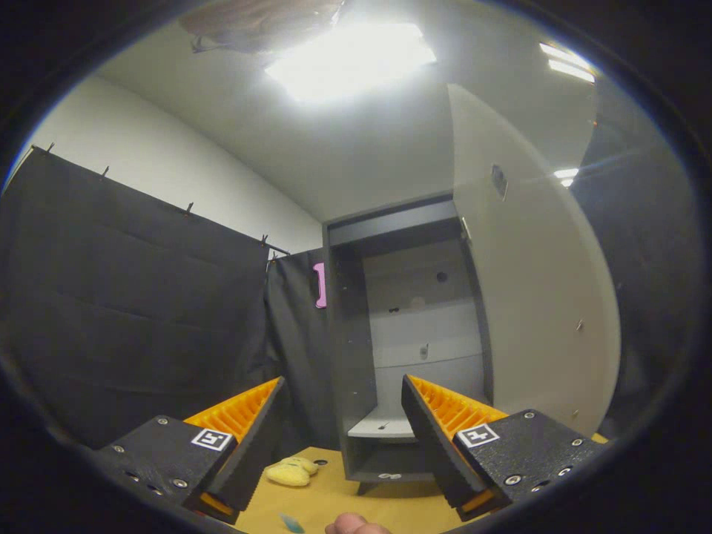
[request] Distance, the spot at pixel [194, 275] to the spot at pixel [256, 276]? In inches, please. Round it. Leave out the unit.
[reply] 17
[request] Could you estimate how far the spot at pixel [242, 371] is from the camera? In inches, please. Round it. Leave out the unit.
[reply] 38
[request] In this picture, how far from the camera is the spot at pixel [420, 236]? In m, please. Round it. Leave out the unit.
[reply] 0.72
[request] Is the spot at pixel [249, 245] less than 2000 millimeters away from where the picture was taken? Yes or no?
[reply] Yes.
